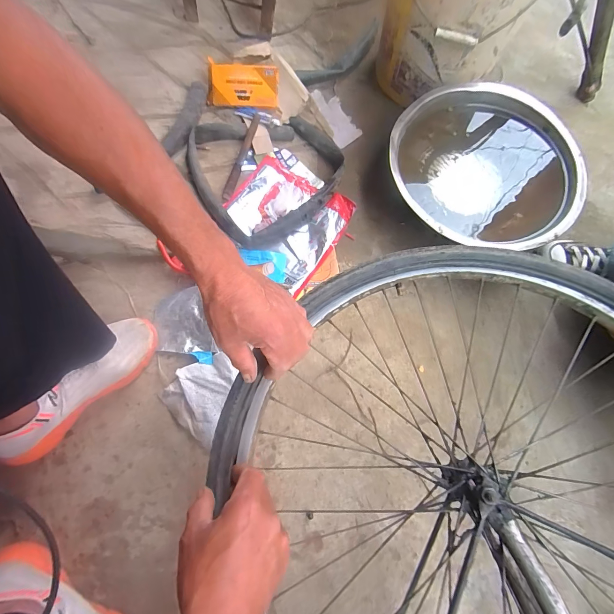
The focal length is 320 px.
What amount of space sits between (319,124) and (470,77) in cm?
34.1

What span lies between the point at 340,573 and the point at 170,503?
10.86 inches

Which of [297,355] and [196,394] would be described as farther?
[196,394]

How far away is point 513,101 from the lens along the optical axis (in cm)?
69.9

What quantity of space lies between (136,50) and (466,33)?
68.4 cm

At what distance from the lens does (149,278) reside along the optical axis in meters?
0.612

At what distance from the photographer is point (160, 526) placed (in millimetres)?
488

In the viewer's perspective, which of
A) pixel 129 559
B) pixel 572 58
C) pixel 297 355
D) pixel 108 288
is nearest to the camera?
pixel 297 355

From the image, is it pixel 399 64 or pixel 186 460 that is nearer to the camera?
pixel 186 460

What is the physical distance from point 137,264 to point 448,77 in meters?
0.764

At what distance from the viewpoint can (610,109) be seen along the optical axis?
36.32 inches

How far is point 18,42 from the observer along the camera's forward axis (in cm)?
21.2

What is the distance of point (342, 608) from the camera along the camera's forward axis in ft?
1.521

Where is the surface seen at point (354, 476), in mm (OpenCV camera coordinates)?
(77, 274, 524)

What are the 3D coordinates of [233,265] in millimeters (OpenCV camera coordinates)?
(-73, -42, 320)

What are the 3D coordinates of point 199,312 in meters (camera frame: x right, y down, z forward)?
(-0.197, 0.010, 0.592)

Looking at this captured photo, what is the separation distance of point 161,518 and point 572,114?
4.344 feet

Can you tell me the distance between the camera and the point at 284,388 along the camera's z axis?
1.815ft

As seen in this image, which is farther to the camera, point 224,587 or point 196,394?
point 196,394

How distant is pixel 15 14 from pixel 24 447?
1.701 feet

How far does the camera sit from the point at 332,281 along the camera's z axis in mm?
420

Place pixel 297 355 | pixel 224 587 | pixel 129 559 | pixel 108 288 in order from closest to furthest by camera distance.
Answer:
pixel 224 587 → pixel 297 355 → pixel 129 559 → pixel 108 288

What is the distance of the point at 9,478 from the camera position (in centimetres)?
49.1
